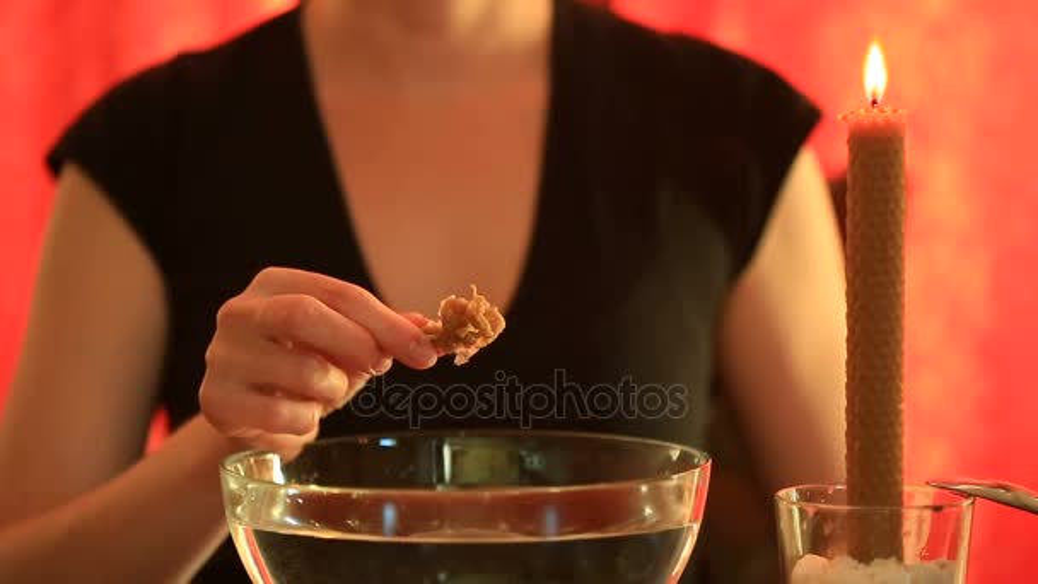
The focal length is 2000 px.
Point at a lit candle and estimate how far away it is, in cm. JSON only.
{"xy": [873, 315], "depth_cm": 76.5}
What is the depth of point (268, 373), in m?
1.095
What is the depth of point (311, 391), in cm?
108.5
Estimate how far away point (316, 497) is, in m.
0.836
